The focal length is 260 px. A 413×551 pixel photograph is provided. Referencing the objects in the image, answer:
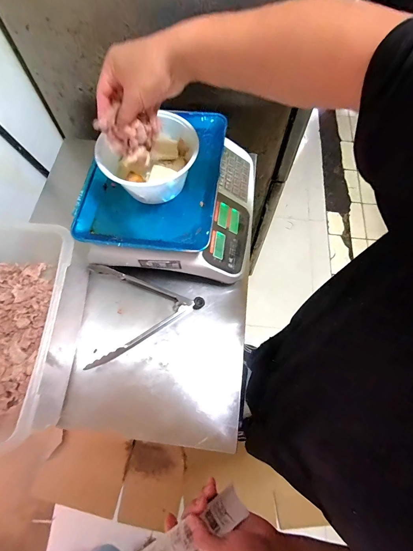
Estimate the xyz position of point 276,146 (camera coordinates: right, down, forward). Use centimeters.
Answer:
(20.6, -37.5, 82.5)

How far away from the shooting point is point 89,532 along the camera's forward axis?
3.777 feet

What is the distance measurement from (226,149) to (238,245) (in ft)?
0.752

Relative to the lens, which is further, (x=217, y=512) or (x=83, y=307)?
(x=83, y=307)

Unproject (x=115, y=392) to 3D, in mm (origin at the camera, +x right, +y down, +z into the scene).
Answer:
(-158, 206, 444)

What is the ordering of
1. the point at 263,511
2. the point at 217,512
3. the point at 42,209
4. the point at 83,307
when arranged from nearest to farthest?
1. the point at 217,512
2. the point at 83,307
3. the point at 42,209
4. the point at 263,511

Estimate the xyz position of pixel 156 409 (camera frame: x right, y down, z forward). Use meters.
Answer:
(-0.086, 0.235, 0.437)

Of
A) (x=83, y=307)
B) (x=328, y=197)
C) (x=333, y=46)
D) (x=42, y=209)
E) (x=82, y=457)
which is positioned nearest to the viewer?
(x=333, y=46)

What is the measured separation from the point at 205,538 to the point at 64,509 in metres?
1.394

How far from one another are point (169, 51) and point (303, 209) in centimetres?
176.9

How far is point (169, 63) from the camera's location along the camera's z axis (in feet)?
1.107

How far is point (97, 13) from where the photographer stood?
589 mm

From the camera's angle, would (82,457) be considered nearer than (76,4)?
No

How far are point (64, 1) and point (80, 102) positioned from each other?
0.189 metres

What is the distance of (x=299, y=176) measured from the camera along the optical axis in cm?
197.0

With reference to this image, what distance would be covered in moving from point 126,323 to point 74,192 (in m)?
0.531

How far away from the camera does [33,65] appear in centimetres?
66.3

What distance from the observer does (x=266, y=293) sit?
1.640 meters

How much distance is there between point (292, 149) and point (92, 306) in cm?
74.8

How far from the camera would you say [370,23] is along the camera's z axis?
0.284 m

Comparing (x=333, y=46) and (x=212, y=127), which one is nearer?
(x=333, y=46)

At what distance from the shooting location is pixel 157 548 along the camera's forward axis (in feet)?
0.959

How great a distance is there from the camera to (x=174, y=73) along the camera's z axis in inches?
13.73
